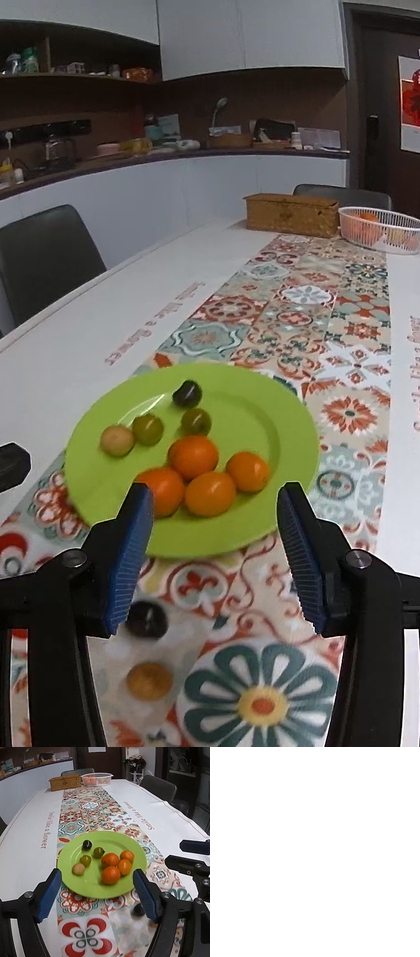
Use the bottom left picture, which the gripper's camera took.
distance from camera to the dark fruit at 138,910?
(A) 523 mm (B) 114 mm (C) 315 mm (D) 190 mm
(D) 190 mm

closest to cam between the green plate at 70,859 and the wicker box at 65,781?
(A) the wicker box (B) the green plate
(B) the green plate

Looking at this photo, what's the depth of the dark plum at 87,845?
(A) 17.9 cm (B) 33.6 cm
(B) 33.6 cm

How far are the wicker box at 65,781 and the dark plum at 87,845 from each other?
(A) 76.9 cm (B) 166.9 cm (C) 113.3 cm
(A) 76.9 cm

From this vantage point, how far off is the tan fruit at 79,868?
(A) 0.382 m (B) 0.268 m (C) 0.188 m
(B) 0.268 m

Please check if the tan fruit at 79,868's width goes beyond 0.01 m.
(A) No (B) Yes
(B) Yes

